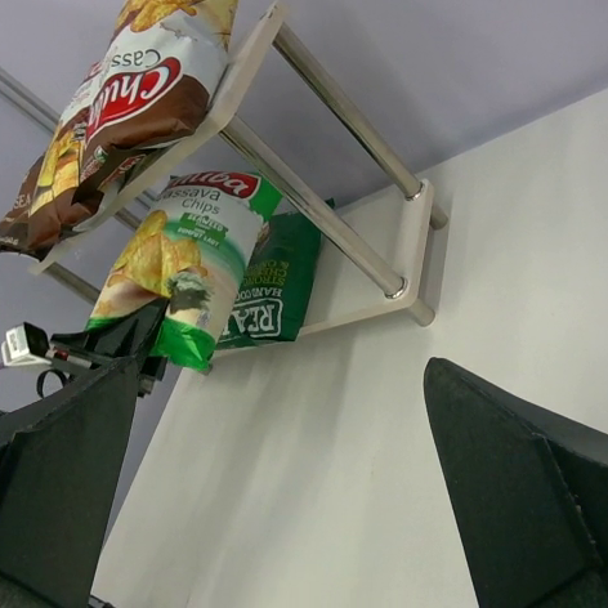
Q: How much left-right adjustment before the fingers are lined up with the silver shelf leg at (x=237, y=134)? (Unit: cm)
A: left: 3.9
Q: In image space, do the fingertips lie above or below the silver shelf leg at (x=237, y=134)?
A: below
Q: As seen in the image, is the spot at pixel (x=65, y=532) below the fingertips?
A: yes
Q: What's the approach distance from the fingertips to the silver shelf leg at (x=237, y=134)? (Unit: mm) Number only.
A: 323
